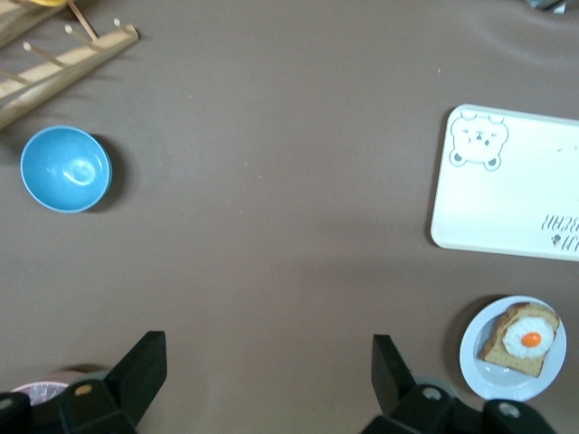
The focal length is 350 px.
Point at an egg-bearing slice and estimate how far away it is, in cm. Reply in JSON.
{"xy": [529, 336], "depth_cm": 65.7}
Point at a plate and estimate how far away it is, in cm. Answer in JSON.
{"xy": [493, 382], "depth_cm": 69.5}
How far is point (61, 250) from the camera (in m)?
0.616
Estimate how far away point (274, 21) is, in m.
0.603
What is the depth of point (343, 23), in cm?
61.4
